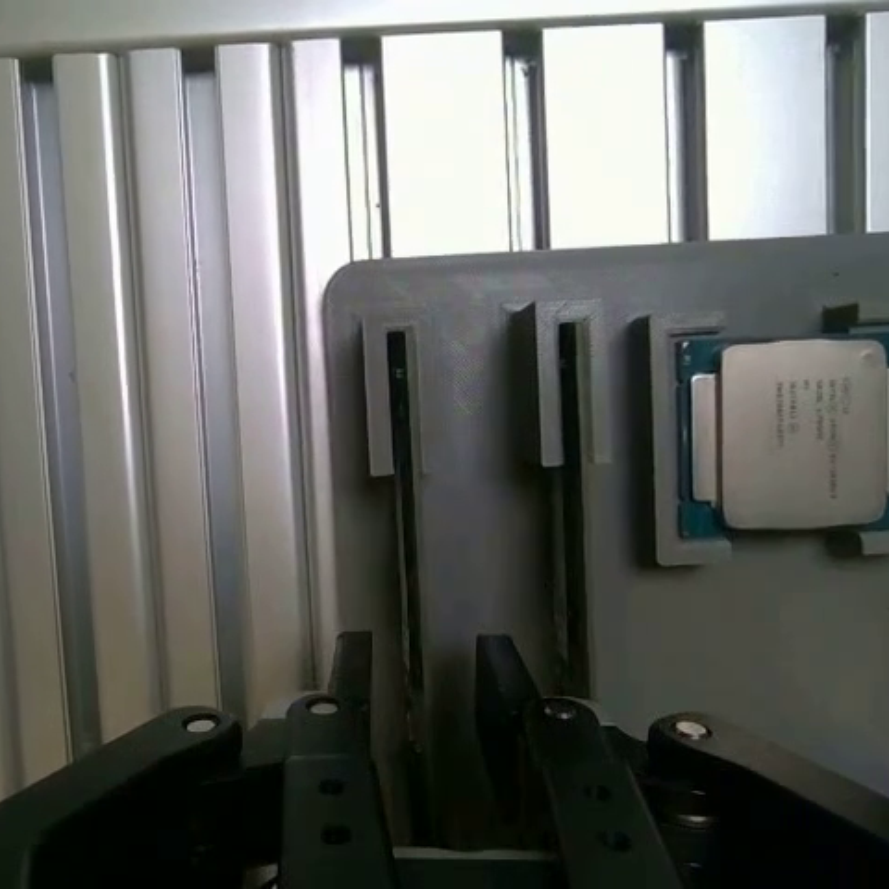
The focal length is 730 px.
The grey holder plate has a depth from the camera of 179 millimeters.
To fit around the square silver-capped processor, the fingers should spread 37 millimeters.
The grey holder plate at pixel (815, 647) and the square silver-capped processor at pixel (802, 402) are 64 millimeters apart.
In this image, the depth of the square silver-capped processor is roughly 161 millimeters.
